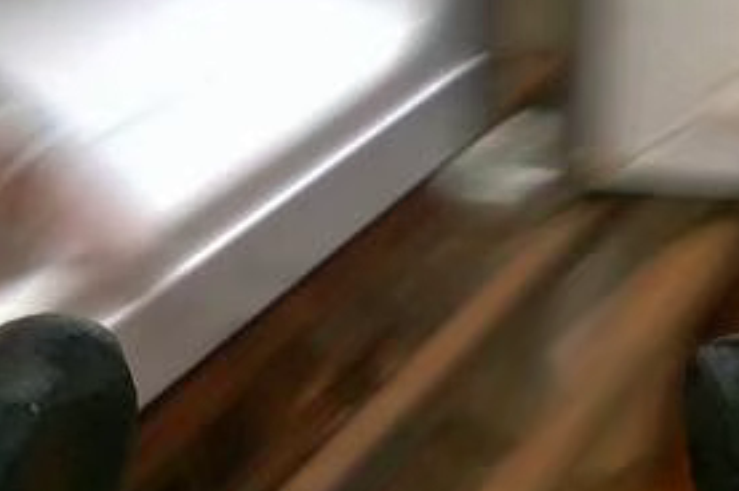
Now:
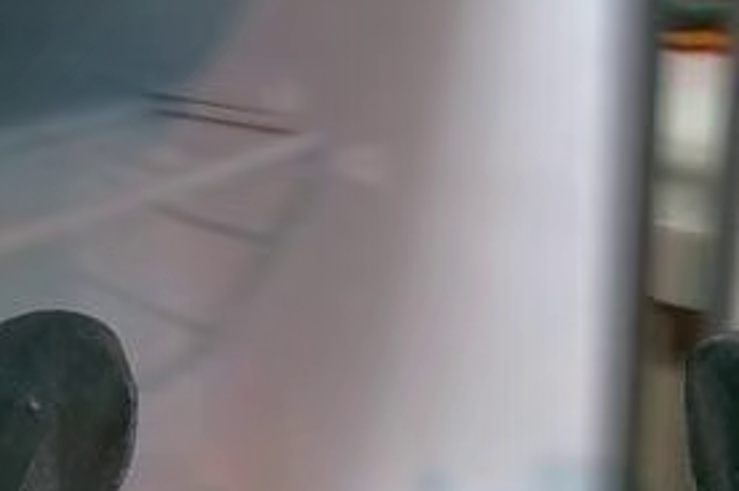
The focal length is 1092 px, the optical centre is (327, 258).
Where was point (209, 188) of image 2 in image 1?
out of view
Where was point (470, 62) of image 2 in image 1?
out of view
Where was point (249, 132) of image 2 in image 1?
out of view
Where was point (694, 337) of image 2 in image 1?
out of view
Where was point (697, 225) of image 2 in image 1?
out of view
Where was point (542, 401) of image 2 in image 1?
out of view
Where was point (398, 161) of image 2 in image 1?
out of view
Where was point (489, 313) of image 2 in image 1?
out of view
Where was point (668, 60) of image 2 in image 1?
out of view
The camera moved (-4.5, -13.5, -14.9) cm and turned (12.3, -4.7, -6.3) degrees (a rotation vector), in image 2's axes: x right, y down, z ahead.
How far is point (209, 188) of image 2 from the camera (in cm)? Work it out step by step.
In image 1: out of view, so can't triangulate
Estimated depth ≈ 42.7 cm
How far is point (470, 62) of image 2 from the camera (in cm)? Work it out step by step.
In image 1: out of view, so can't triangulate
Estimated depth ≈ 33.5 cm
